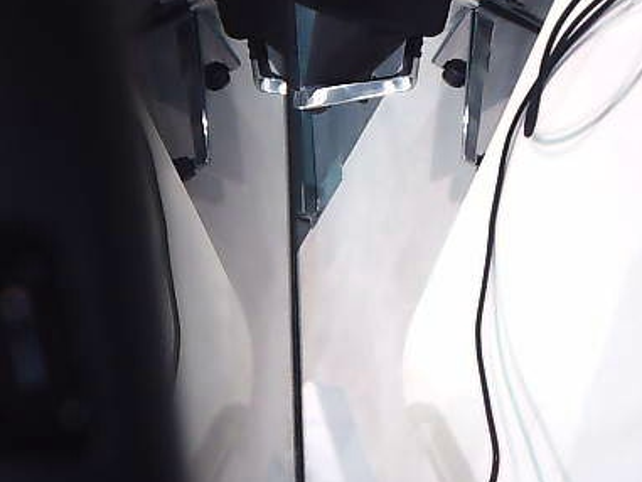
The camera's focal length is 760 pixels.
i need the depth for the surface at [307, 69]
Roughly 1.63 m.
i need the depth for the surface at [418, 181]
Roughly 2.09 m.
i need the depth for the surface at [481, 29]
Roughly 1.69 m.
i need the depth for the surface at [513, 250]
Roughly 0.44 m.
